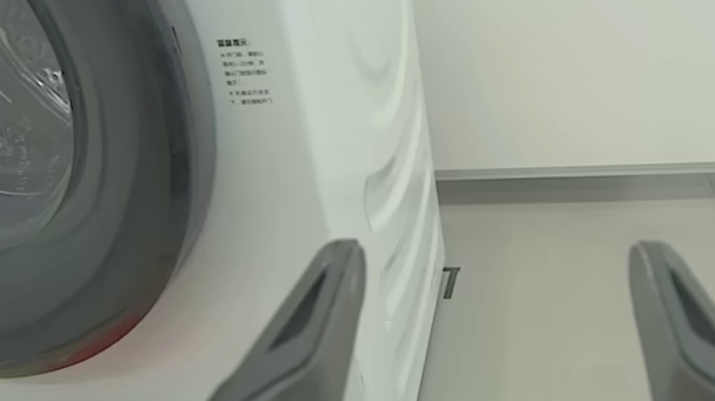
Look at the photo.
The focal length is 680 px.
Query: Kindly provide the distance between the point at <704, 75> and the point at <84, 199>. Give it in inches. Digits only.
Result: 35.3
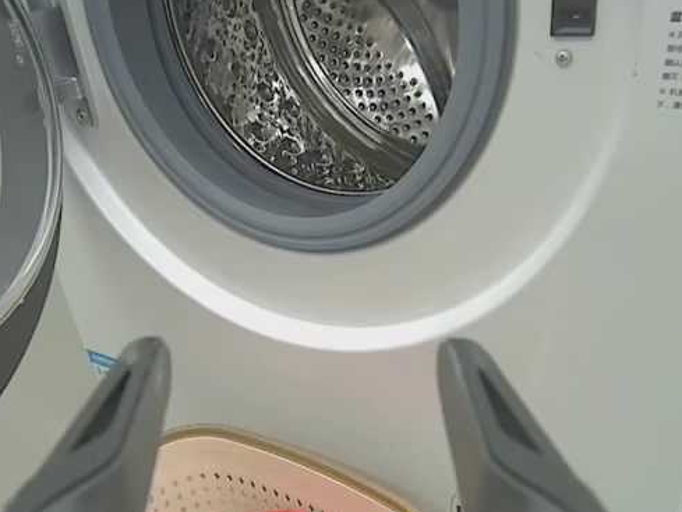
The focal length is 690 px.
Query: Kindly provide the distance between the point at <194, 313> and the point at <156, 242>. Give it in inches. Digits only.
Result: 2.8
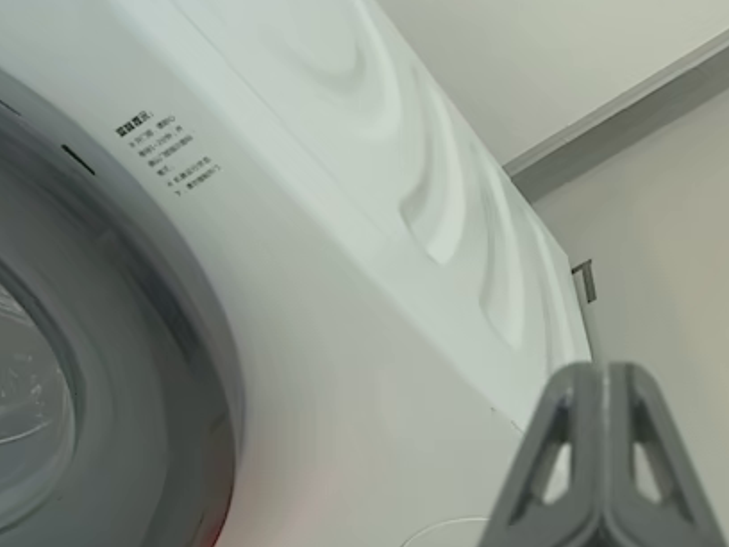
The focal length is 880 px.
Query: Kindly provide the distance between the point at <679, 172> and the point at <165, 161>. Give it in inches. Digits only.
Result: 28.0
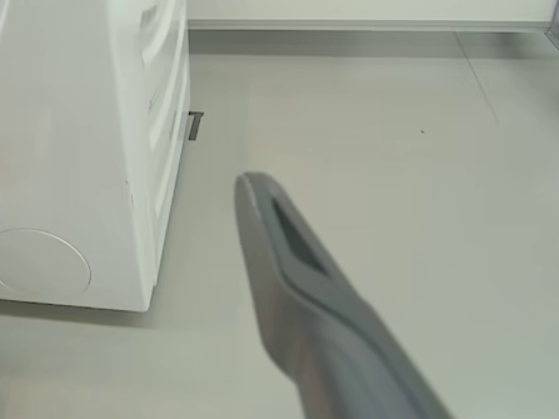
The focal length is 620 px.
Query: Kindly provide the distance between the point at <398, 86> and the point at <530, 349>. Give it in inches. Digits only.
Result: 19.8
